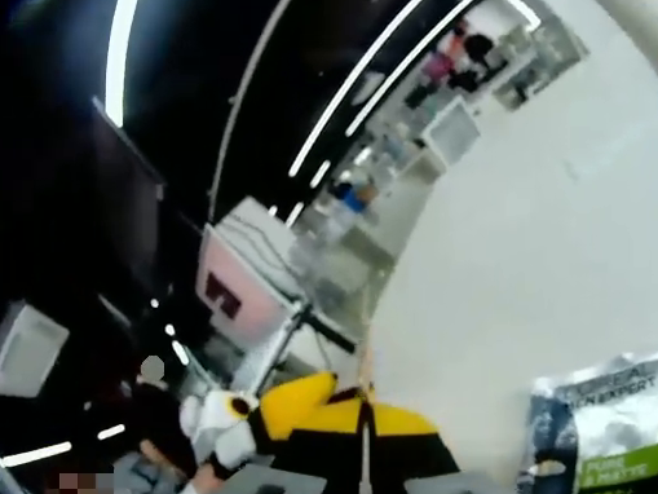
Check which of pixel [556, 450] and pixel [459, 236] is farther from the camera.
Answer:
pixel [459, 236]
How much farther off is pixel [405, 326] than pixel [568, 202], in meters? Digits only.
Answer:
0.166
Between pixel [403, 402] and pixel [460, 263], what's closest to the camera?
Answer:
pixel [403, 402]
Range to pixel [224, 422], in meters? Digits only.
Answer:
0.182
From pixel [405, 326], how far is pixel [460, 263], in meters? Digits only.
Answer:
0.128
